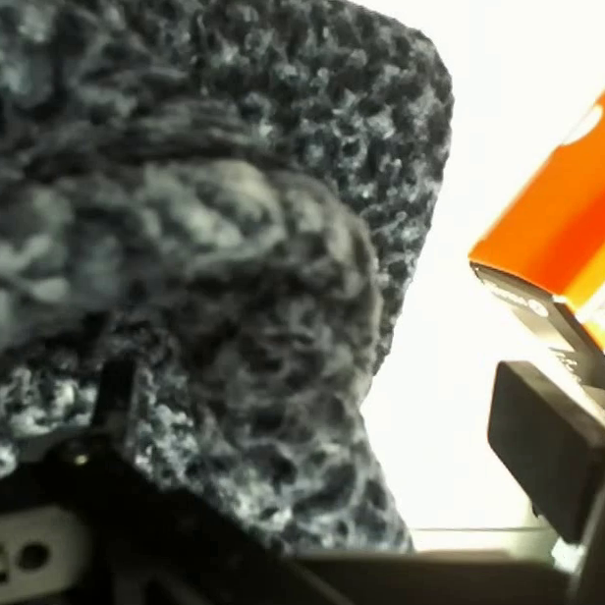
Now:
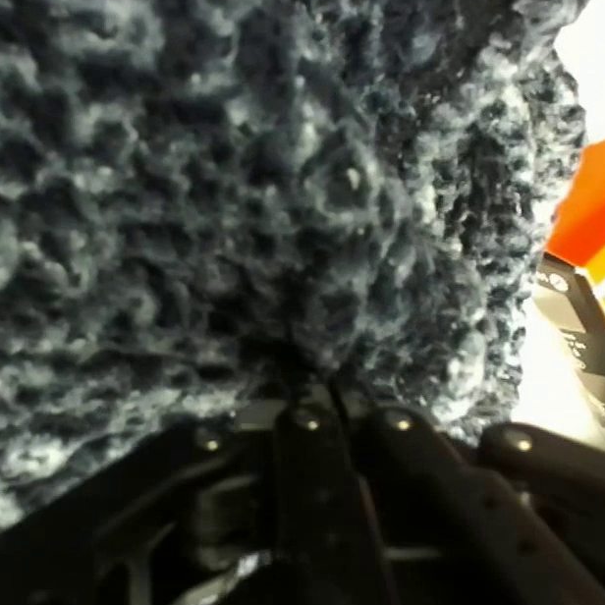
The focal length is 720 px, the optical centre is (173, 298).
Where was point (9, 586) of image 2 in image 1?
on the gripper
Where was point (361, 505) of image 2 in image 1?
on the gripper
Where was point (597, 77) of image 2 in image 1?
[565, 71]
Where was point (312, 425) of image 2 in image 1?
on the gripper
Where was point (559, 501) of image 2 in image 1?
on the gripper
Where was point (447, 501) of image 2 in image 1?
on the gripper
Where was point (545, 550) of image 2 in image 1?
on the gripper
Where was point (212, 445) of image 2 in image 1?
on the gripper
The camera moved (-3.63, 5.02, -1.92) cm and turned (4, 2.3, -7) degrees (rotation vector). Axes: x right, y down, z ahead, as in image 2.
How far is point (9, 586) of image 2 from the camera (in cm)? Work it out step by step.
Match in image 1: it moves with the camera, so can't triangulate
Depth by eye ≈ 8.8 cm
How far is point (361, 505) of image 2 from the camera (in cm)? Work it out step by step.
Match in image 1: it moves with the camera, so can't triangulate
Depth by eye ≈ 9.6 cm
